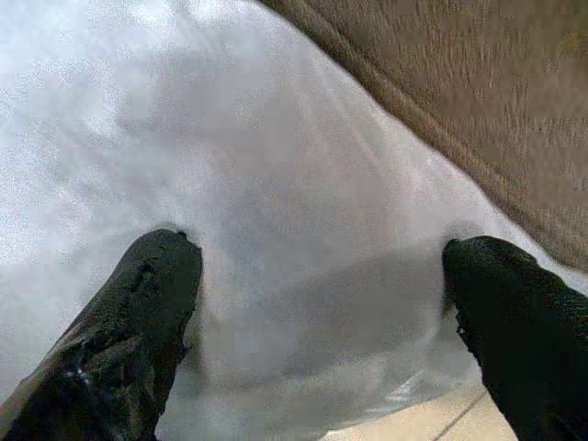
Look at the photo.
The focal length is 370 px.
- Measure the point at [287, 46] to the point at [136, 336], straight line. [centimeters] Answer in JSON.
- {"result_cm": 7.4}
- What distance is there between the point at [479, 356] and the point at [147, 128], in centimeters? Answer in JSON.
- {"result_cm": 10.0}
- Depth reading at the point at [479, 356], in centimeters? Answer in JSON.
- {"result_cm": 9.2}
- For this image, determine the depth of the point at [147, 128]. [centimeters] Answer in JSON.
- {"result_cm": 9.2}
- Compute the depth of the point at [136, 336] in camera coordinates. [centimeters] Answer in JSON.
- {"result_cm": 6.2}
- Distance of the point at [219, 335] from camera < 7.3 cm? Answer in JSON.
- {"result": false}
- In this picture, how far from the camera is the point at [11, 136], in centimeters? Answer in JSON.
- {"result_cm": 9.1}
